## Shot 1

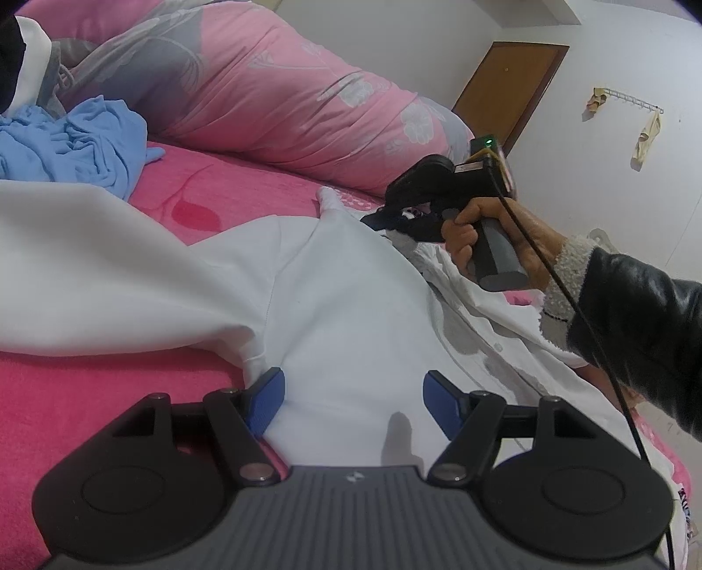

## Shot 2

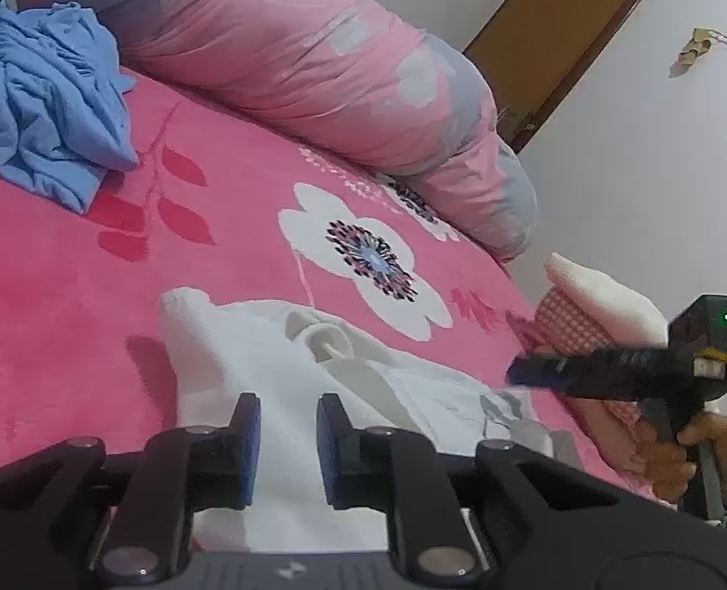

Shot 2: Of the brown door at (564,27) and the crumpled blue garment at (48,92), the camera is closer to the crumpled blue garment.
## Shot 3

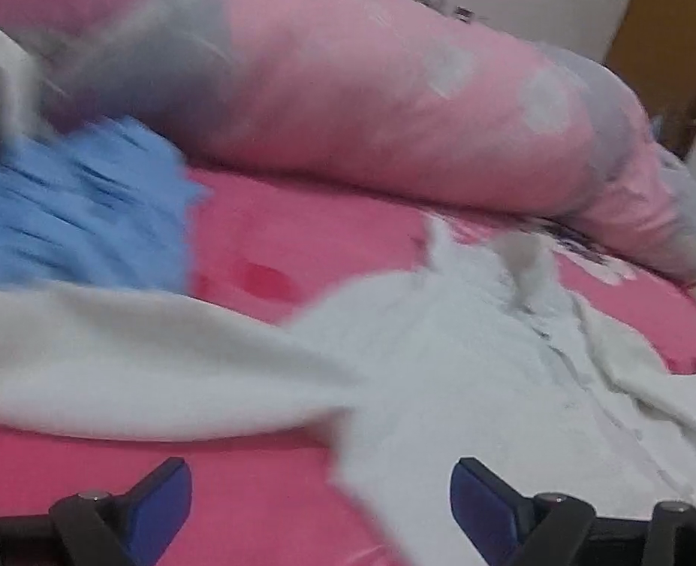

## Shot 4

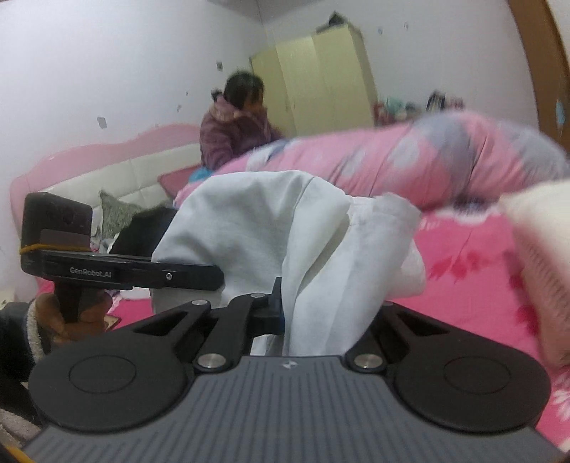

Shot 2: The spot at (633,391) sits 34.5 cm from the camera.
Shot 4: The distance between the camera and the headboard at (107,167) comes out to 129.3 cm.
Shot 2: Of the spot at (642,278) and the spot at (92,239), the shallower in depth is the spot at (92,239).
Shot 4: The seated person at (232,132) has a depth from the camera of 114.3 cm.
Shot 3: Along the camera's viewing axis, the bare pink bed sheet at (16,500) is 18.1 cm out.
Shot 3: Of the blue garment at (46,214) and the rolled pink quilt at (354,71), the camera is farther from the rolled pink quilt.
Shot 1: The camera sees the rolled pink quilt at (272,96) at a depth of 36.1 cm.
